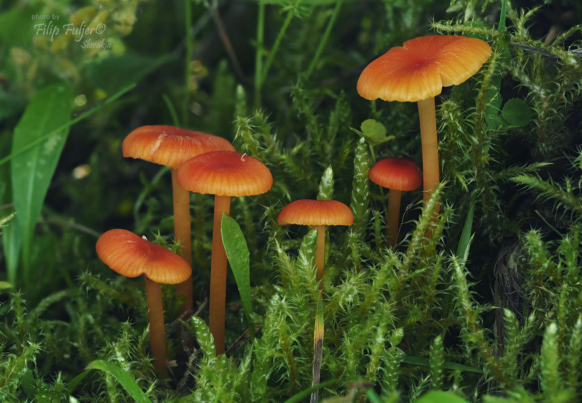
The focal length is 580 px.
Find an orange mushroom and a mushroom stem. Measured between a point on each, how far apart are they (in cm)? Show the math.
Orange mushroom: pixel (223, 187), depth ≈ 13.7 cm
Mushroom stem: pixel (218, 273), depth ≈ 15.4 cm
Difference in the image plane ≈ 2.3 cm
Depth difference = 15.4 − 13.7 = 1.7 cm
Straight-line distance = √(difference in the image plane² + depth difference²) = √(2.3² + 1.7²) = 2.9 cm
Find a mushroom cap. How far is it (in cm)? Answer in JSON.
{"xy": [422, 67], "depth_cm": 13.6}
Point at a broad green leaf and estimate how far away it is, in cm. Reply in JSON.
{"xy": [38, 156], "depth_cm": 18.5}
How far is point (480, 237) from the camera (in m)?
0.162
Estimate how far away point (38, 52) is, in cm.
22.1
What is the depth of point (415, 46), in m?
0.148
